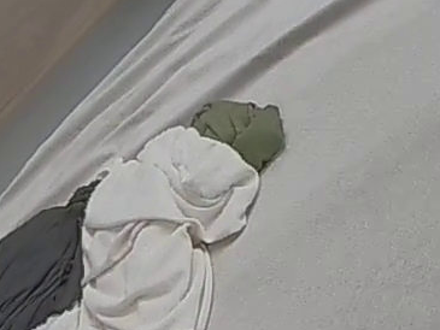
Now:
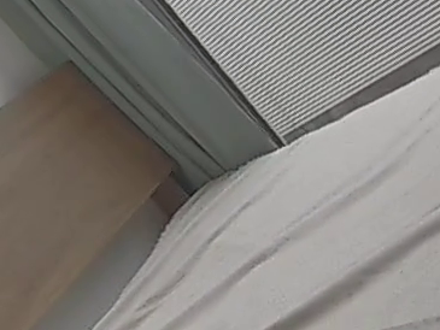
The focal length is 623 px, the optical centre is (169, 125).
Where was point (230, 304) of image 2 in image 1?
[277, 7]
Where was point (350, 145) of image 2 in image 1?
out of view
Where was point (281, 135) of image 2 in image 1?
out of view
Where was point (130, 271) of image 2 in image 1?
[162, 15]
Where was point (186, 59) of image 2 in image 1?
out of view
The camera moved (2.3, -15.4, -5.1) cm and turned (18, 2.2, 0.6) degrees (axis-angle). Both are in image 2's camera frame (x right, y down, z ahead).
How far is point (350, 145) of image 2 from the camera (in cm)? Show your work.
In image 1: out of view, so can't triangulate
Depth ≈ 107.9 cm
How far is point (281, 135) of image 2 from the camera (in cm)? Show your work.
In image 1: out of view, so can't triangulate
Depth ≈ 151.2 cm
